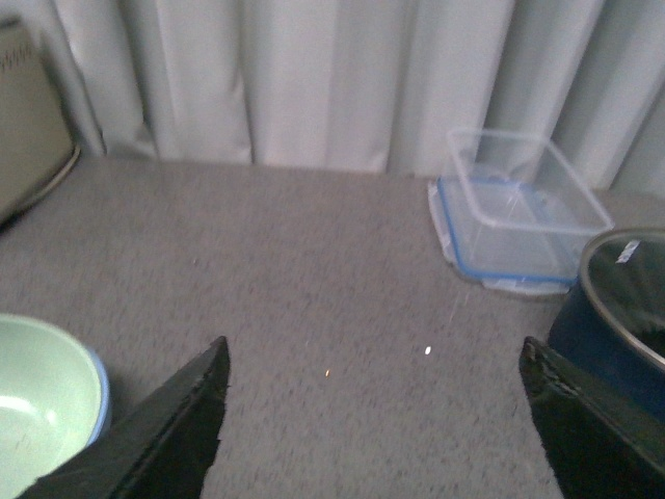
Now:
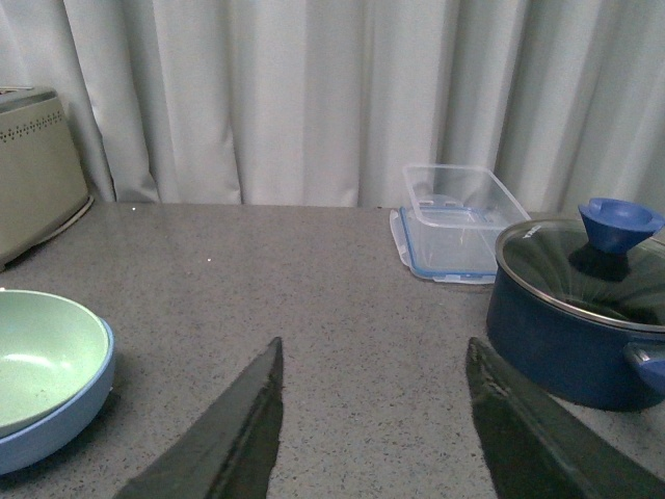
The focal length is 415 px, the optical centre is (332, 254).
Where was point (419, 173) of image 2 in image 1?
[464, 139]
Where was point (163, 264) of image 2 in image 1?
[164, 246]
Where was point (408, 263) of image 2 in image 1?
[452, 258]
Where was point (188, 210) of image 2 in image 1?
[191, 170]
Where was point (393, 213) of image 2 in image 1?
[431, 187]
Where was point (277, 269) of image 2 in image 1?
[299, 259]
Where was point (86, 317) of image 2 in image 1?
[73, 351]
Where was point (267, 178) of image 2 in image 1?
[283, 135]
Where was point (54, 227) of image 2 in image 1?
[34, 190]
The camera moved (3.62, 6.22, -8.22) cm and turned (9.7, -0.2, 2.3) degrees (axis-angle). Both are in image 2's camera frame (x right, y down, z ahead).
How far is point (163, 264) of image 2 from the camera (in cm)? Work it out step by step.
Same point in image 1: (164, 246)
Lens distortion: small
Without the rotation = (164, 246) rotated by (-9.7, 0.2, -2.3) degrees = (165, 324)
Shift in y = 324 − 264 = 60 px
Pixels from centre = 324 − 254 = 70 px
Depth = (focal length × move down − pixels from centre × move ahead) ÷ shift = (415 × 6.22 − 70 × (-8.22)) ÷ 60 = (2581.3 − (-575.4)) ÷ 60 = 3156.7 ÷ 60 = 52.6 cm
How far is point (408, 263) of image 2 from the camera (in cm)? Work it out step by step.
Same point in image 1: (452, 258)
Lens distortion: small
Without the rotation = (452, 258) rotated by (-9.7, 0.2, -2.3) degrees = (457, 324)
Shift in y = 324 − 263 = 61 px
Pixels from centre = 324 − 254 = 70 px
Depth = (focal length × move down − pixels from centre × move ahead) ÷ shift = (415 × 6.22 − 70 × (-8.22)) ÷ 61 = (2581.3 − (-575.4)) ÷ 61 = 3156.7 ÷ 61 = 51.7 cm
